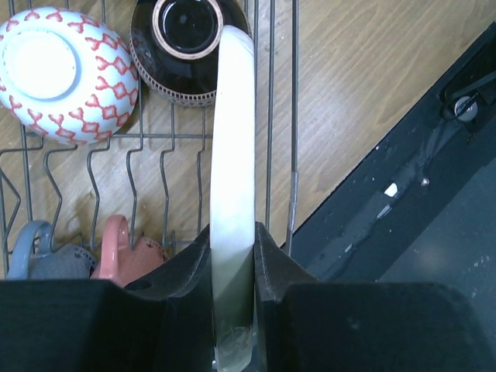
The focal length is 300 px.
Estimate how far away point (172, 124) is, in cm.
31.4
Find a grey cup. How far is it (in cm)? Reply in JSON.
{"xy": [60, 263], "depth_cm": 26.1}
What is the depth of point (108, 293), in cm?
3.8
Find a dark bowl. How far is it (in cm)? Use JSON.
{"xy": [186, 46], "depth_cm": 23.0}
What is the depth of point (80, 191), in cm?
31.4
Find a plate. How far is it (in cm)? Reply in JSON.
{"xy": [232, 147], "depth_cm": 11.5}
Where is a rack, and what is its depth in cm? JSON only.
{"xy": [271, 116], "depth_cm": 33.3}
